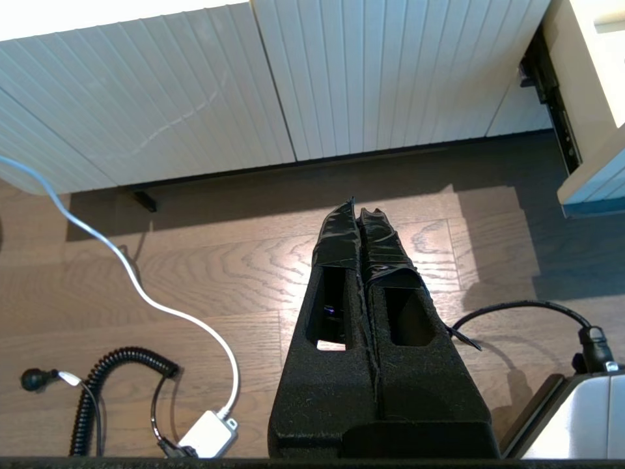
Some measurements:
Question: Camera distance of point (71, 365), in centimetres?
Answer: 76 cm

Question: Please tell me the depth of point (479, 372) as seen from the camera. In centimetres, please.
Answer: 67 cm

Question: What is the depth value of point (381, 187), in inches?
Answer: 31 in

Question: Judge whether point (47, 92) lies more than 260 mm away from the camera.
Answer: yes

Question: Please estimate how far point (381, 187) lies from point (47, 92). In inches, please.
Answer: 21 in

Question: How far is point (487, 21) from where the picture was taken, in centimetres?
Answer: 45 cm

